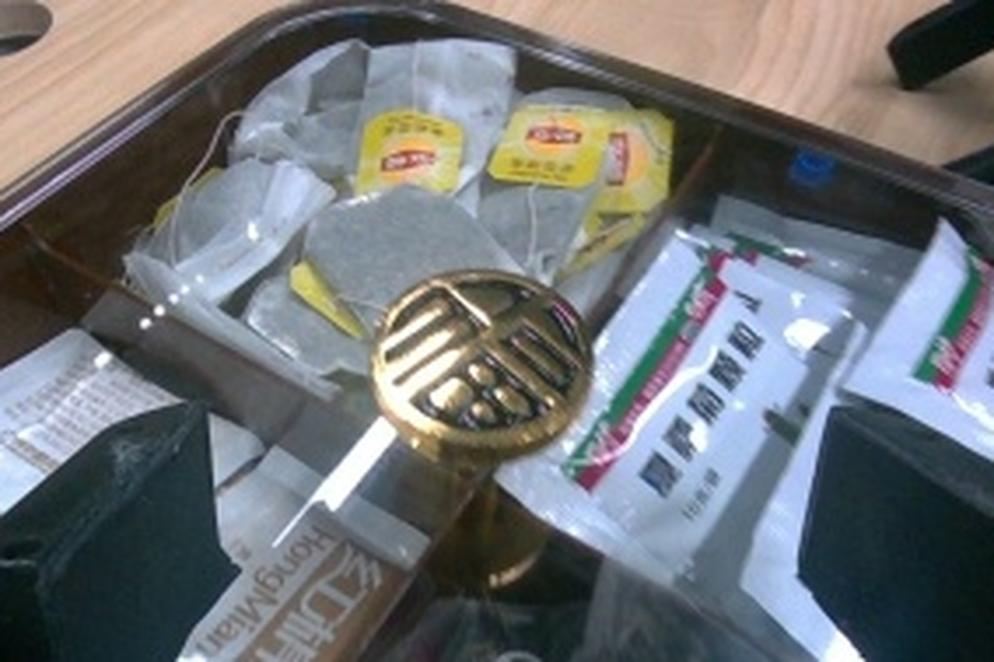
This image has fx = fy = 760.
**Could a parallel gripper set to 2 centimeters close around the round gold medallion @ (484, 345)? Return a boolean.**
false

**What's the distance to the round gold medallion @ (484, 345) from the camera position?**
11.1 centimeters

